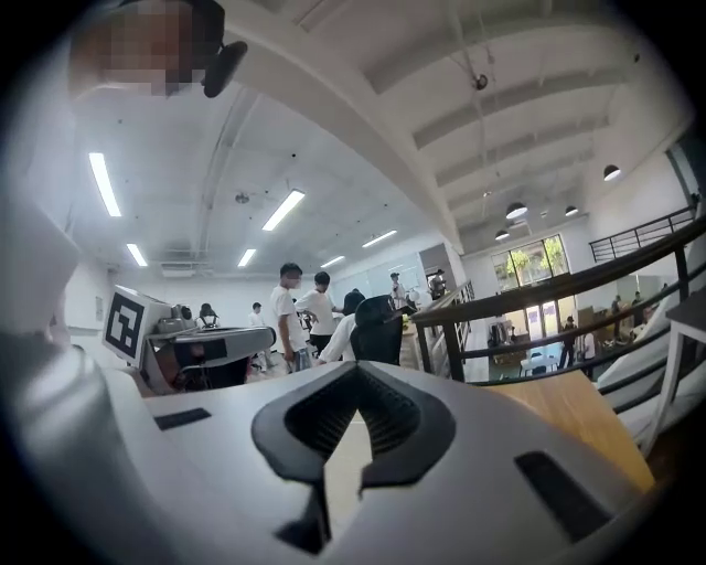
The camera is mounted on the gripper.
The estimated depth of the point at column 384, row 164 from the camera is 1.19 m.
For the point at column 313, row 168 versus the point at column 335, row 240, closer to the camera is the point at column 313, row 168.
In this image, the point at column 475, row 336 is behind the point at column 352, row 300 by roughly 0.98 m.
